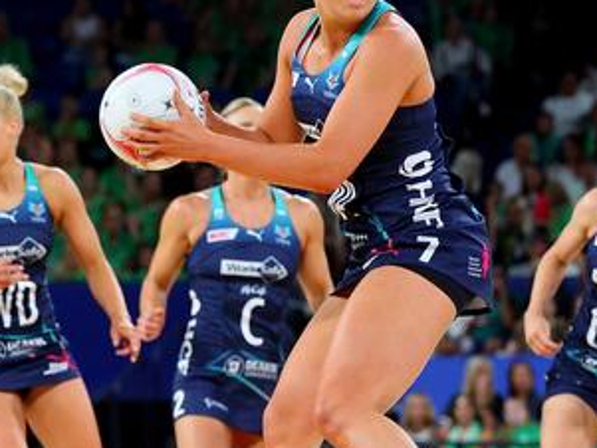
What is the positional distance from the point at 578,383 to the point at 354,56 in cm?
626

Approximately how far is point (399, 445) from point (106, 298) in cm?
560

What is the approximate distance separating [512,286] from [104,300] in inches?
627

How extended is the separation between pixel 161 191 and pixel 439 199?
82.1ft

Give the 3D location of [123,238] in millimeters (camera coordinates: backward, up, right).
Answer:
(-35635, -119, -1398)

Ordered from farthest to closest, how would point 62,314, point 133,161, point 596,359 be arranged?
point 62,314
point 596,359
point 133,161

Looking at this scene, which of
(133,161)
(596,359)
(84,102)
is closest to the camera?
(133,161)

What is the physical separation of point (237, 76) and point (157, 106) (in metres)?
27.7

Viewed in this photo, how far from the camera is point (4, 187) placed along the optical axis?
17.2 m

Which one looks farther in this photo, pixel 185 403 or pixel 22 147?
pixel 22 147

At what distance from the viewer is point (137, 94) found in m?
11.2

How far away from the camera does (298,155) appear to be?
1123 cm

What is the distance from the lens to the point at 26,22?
4218cm

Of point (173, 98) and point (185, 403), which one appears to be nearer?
point (173, 98)

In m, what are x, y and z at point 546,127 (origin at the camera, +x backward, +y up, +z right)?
(-36.54, 0.79, 2.04)

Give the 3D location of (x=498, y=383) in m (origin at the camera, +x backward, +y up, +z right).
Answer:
(-31.74, -1.14, 1.43)

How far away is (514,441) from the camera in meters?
30.3

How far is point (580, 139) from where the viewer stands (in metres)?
36.2

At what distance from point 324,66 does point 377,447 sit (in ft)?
3.39

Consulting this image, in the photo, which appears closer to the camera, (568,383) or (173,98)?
(173,98)

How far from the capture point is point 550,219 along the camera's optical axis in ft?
113

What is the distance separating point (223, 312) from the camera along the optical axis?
18107mm

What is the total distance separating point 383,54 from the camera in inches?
449
